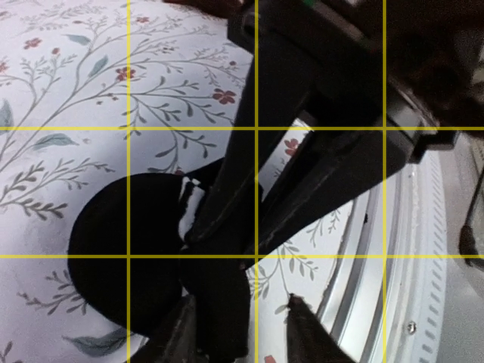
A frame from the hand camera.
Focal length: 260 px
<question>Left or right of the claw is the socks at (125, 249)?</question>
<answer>left</answer>
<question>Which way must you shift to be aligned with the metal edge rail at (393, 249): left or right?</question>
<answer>right</answer>
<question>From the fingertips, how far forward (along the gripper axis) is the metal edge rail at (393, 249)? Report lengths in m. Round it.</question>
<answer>0.06</answer>
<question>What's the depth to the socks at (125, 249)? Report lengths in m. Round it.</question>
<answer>0.10</answer>
